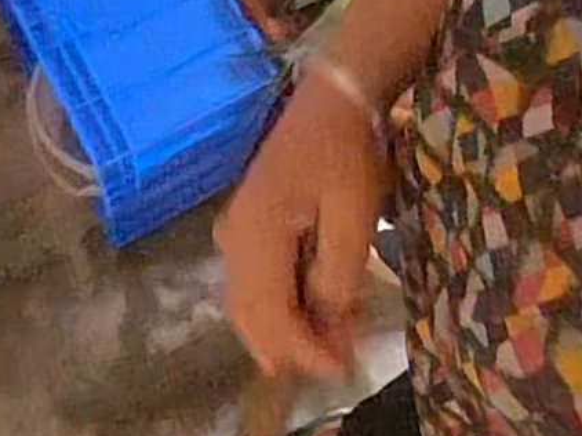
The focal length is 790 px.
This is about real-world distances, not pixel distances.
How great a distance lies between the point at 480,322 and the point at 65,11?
673 mm

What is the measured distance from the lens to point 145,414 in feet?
4.089

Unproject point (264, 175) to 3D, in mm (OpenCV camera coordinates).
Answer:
(-12, -19, 339)

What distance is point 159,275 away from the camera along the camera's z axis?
50.55 inches

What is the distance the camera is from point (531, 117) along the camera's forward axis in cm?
25.8

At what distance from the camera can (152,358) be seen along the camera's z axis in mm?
1267

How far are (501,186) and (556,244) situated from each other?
1.18 inches

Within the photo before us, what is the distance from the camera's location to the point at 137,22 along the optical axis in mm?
837

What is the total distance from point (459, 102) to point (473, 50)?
0.066 feet

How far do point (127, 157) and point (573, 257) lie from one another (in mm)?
669

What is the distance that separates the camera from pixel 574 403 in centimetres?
25.3

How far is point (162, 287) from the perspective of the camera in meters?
1.283

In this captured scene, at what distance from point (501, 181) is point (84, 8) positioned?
0.664 metres

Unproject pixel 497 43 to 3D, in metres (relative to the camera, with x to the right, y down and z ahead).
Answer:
(0.071, -0.061, 0.270)

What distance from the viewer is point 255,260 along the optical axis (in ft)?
1.114

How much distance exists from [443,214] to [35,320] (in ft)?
3.387

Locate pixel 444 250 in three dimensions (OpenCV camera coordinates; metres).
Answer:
(0.064, 0.012, 0.333)

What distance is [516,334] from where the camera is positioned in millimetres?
266
